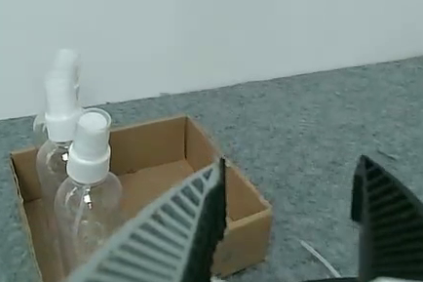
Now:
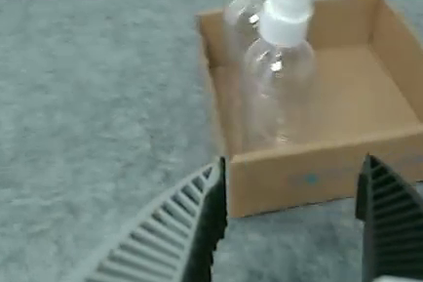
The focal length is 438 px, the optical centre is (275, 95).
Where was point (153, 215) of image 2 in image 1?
on the gripper
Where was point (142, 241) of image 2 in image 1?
on the gripper
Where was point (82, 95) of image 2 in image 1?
out of view
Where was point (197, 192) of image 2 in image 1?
on the gripper
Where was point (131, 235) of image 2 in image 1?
on the gripper
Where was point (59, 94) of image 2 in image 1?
out of view
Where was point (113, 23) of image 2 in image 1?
out of view
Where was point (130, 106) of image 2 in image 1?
out of view
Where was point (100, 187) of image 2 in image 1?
out of view
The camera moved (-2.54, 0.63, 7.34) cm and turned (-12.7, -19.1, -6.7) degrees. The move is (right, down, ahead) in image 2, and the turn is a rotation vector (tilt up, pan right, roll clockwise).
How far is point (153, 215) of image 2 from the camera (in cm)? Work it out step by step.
In image 1: it moves with the camera, so can't triangulate
Depth by eye ~ 10.2 cm
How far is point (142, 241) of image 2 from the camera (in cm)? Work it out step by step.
In image 1: it moves with the camera, so can't triangulate
Depth by eye ~ 9.4 cm
